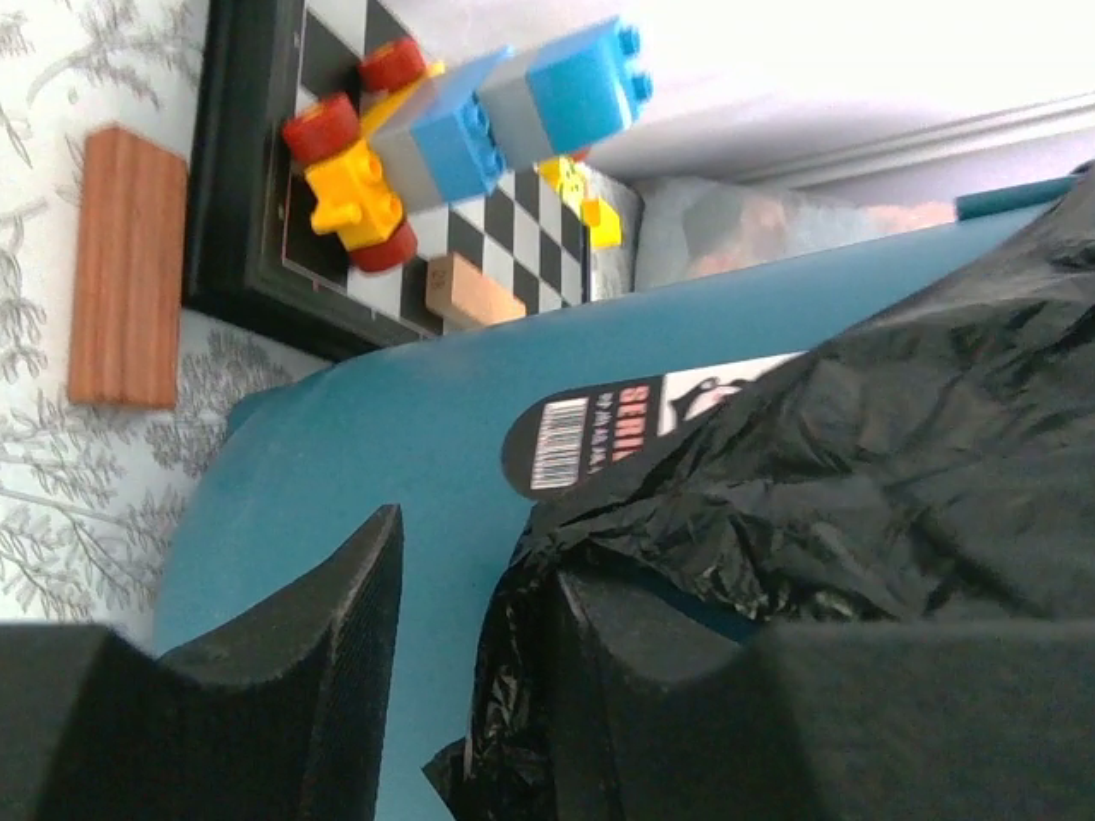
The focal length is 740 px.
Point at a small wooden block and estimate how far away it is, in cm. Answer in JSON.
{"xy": [136, 175], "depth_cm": 23.7}
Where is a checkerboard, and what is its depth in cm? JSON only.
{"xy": [514, 231], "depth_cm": 43.1}
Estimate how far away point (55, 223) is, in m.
0.227
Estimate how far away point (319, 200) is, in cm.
27.9
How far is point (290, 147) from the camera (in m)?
0.264
